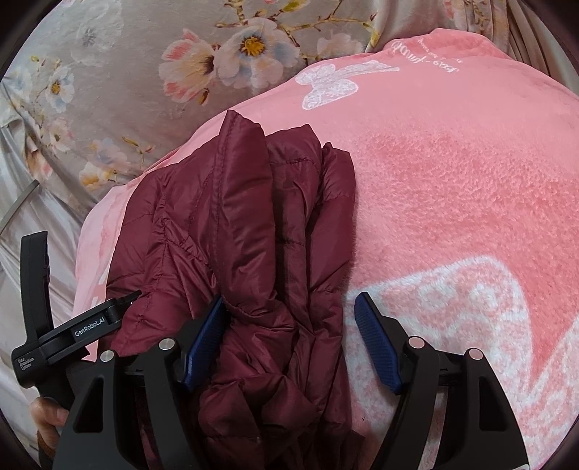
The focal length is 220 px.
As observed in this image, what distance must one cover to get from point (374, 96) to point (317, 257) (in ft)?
0.92

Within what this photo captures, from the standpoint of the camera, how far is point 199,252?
12.4 cm

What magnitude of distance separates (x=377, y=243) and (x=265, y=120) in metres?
0.35

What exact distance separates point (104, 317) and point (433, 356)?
6.94 inches

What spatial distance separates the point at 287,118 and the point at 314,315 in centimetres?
33.9

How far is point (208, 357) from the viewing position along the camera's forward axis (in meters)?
0.08

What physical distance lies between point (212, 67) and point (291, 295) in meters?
0.61

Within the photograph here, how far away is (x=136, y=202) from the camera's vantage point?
0.20 meters

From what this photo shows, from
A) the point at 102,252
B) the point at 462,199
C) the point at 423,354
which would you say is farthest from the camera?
the point at 102,252

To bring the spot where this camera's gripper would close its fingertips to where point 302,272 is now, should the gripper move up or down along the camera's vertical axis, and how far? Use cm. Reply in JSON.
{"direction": "up", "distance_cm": 2.2}

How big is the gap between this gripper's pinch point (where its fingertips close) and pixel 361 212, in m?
0.08

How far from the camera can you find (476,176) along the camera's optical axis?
0.378 ft

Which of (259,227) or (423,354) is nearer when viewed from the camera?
(423,354)

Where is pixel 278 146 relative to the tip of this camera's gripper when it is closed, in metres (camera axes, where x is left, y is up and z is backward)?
(0.010, 0.102, -0.013)

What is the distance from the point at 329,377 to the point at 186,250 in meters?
0.11

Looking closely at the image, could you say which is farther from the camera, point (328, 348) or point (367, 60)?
point (367, 60)

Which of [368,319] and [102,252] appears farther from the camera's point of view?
[102,252]

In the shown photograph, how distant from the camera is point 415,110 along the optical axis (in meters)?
0.20

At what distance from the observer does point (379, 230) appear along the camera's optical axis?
13.4 centimetres

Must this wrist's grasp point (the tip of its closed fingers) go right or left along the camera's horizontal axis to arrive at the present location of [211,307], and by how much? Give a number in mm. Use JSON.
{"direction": "left", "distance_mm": 38}

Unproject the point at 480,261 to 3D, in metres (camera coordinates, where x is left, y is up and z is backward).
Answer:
(-0.099, -0.010, -0.087)

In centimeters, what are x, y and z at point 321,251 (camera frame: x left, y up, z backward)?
(-1.6, -0.4, -12.2)

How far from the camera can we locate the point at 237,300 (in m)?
0.10

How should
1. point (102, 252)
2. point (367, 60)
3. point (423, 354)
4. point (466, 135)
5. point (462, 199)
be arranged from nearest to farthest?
point (423, 354)
point (462, 199)
point (466, 135)
point (367, 60)
point (102, 252)

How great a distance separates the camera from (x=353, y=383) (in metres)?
0.09

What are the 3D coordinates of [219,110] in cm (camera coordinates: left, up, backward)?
(21.0, 39.1, -55.4)

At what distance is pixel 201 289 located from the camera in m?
0.12
